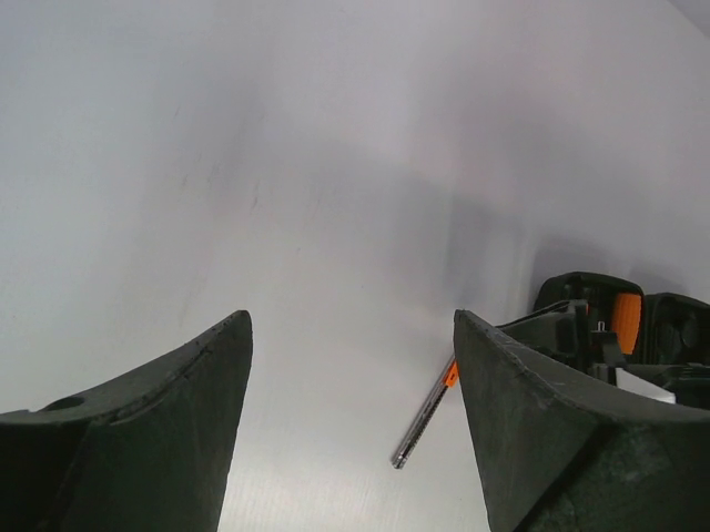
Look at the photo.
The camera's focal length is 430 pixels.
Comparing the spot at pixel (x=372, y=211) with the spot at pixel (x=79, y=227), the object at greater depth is the spot at pixel (x=372, y=211).
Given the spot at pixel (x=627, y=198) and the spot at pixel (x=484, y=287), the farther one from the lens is the spot at pixel (x=627, y=198).
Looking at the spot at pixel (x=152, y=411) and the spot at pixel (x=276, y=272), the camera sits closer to the spot at pixel (x=152, y=411).
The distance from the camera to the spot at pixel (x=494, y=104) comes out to 42 centimetres.
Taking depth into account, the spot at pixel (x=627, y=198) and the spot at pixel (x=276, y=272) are 43 centimetres apart.
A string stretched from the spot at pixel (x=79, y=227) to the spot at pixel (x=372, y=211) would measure 20 centimetres.
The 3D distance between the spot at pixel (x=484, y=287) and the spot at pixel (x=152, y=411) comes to 36 centimetres.
